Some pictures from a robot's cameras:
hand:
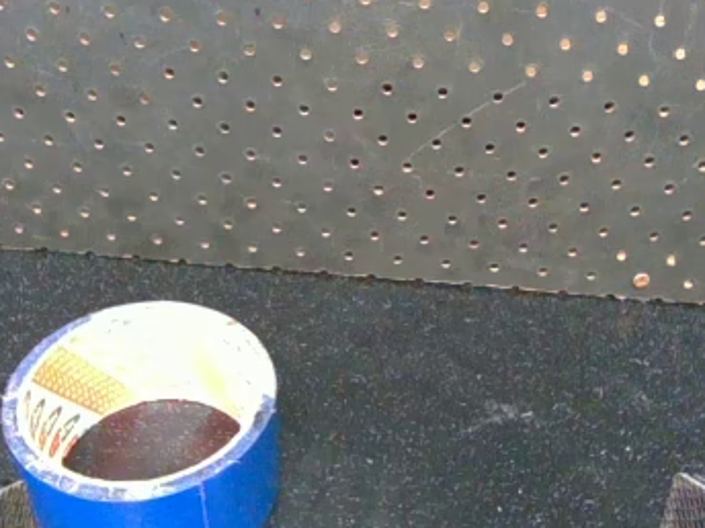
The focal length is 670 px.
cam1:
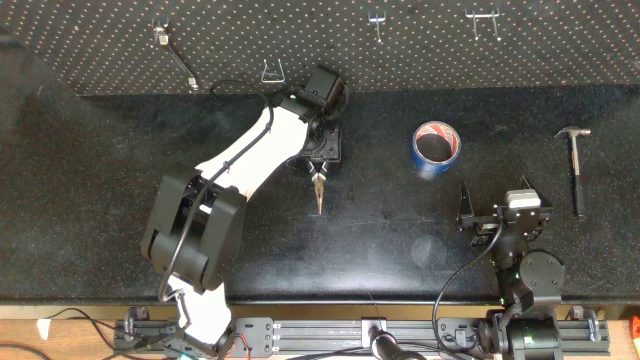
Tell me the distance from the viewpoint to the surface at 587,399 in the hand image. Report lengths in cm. 29.6 centimetres.
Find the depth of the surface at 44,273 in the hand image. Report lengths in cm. 35.9 centimetres.
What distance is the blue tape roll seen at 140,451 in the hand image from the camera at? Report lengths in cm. 26.3 centimetres.
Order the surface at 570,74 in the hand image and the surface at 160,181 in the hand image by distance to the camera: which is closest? The surface at 570,74 in the hand image.
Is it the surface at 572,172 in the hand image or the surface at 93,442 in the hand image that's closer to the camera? The surface at 93,442 in the hand image.
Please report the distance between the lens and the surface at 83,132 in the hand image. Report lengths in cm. 34.3 centimetres.
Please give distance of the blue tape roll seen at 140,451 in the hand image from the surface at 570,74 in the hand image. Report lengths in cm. 24.5 centimetres.
